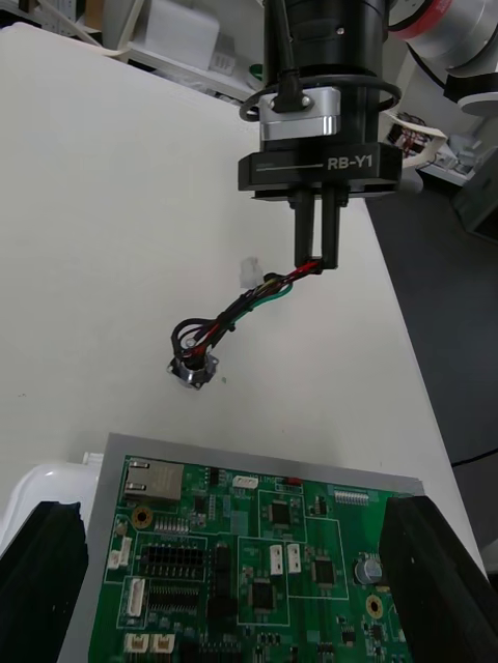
Prompt: closer to camera: the spot at column 93, row 408 or the spot at column 367, row 350?
Response: the spot at column 93, row 408

Prompt: What's the camera depth reading for the spot at column 342, row 217? No need to be exact. Say it as you would aloud.
Response: seventy-seven centimetres

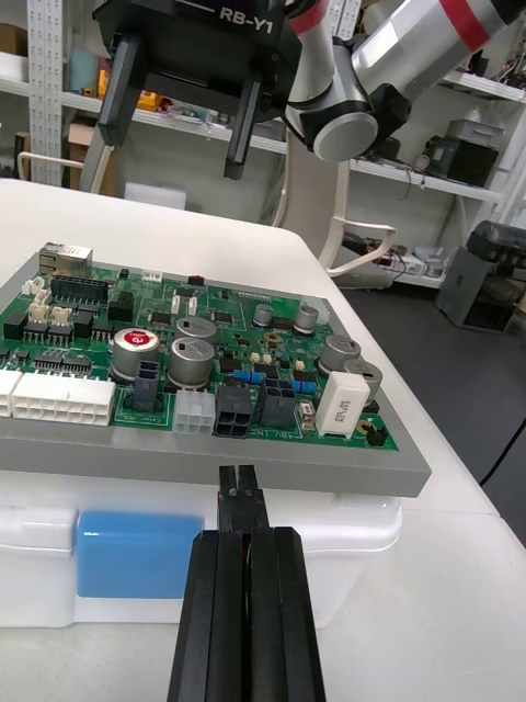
Prompt: closer to camera: the spot at column 466, row 94 or the spot at column 21, row 210?
Response: the spot at column 21, row 210

Prompt: What's the camera depth reading for the spot at column 475, row 213? No need to be exact. Say it as you would aloud.
Response: three hundred forty-five centimetres

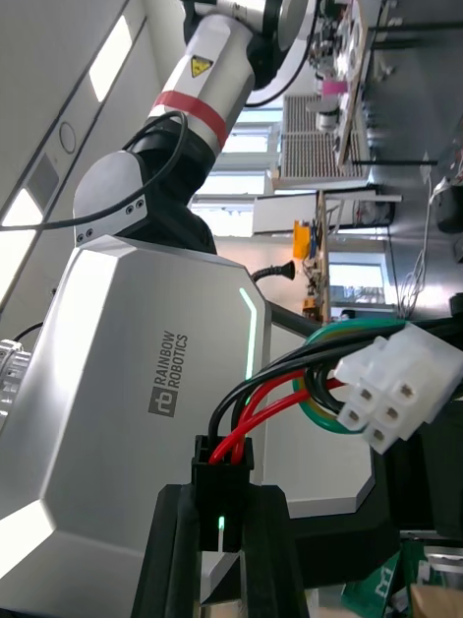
Prompt: closer to camera: the spot at column 118, row 118 or the spot at column 165, row 413?
Response: the spot at column 165, row 413

Prompt: What's the camera depth reading for the spot at column 195, row 376? No need to be exact. Say it as you would aloud.
Response: twenty-six centimetres

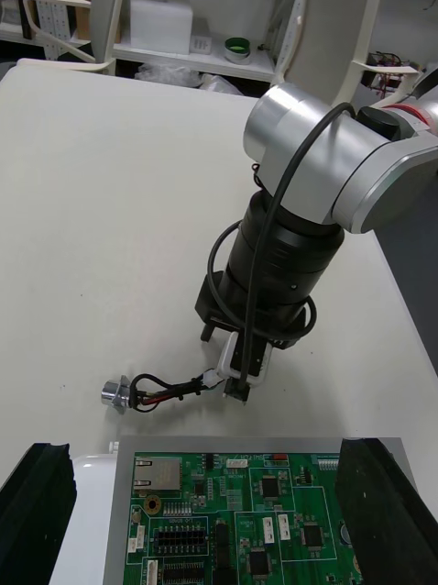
Prompt: closer to camera: the spot at column 220, row 374 or the spot at column 172, row 53?
Response: the spot at column 220, row 374

Prompt: What's the camera depth reading for the spot at column 49, row 127? No need to be exact. Say it as you would aloud.
Response: sixty-seven centimetres

